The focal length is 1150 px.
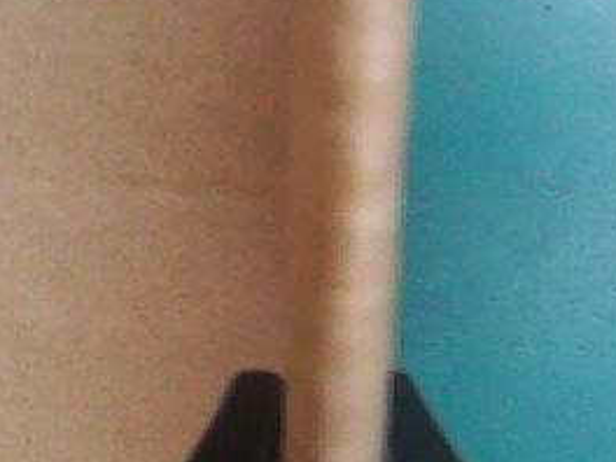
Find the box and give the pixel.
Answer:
(348, 66)

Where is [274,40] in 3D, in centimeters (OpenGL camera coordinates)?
(-0.5, 2.6, -15.7)

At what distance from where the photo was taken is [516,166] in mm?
165

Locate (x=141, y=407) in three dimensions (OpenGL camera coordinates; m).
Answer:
(-0.026, -0.027, -0.179)

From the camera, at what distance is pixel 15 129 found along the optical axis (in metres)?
0.164

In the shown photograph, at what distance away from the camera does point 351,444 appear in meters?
0.099

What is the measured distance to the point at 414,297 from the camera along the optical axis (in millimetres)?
173

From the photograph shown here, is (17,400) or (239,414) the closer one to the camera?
(239,414)

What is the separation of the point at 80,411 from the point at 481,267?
0.065 meters

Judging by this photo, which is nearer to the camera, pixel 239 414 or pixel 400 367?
pixel 239 414

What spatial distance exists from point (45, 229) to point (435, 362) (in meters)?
0.062

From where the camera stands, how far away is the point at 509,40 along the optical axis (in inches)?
6.22

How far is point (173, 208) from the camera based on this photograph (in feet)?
0.547

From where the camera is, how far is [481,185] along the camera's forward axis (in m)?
0.166

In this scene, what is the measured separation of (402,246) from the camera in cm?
17.1

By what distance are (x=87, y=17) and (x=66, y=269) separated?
3.8cm

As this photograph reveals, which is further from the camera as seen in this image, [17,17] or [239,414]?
[17,17]

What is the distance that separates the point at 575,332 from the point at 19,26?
0.092 m
